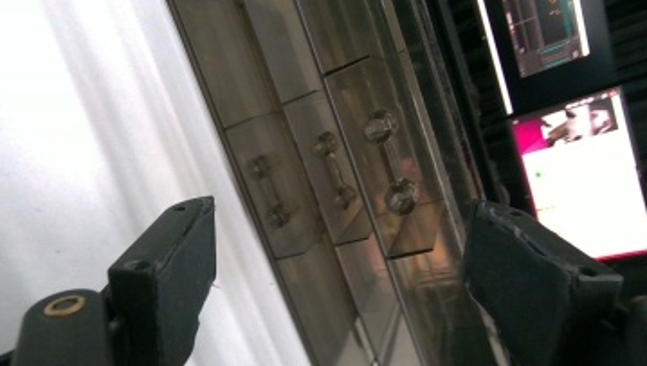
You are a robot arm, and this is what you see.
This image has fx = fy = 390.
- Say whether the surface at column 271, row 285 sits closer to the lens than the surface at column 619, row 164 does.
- yes
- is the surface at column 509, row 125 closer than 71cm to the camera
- no
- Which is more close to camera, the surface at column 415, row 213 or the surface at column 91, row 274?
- the surface at column 91, row 274
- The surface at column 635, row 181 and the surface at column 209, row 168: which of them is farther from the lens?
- the surface at column 635, row 181
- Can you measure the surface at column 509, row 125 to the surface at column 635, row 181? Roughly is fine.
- 47cm
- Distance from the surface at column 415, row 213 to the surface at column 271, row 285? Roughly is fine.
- 8cm
